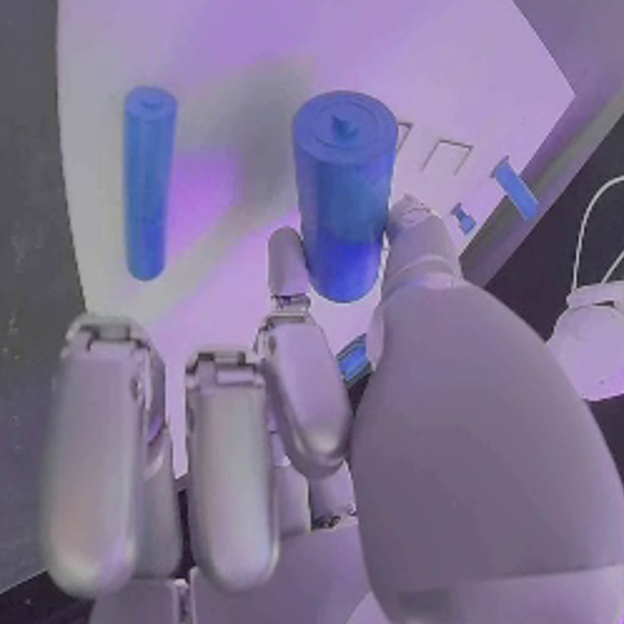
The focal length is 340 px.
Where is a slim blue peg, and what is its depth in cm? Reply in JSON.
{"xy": [146, 179], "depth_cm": 7.8}
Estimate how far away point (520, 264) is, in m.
0.781
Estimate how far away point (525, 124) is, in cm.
24.6
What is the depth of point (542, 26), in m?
0.164
